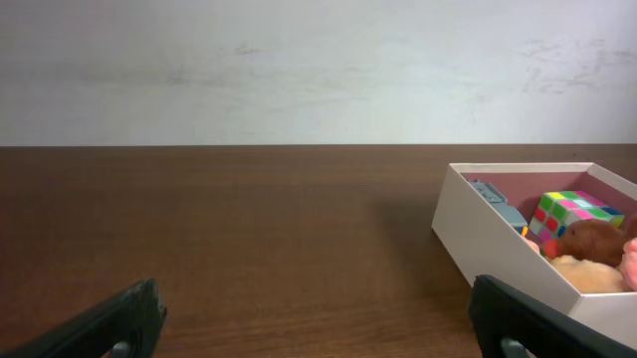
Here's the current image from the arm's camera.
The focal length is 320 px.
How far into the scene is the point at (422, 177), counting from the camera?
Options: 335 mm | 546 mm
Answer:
546 mm
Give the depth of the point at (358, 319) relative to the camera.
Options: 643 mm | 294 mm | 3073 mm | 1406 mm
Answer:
294 mm
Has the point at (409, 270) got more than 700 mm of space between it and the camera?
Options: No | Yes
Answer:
No
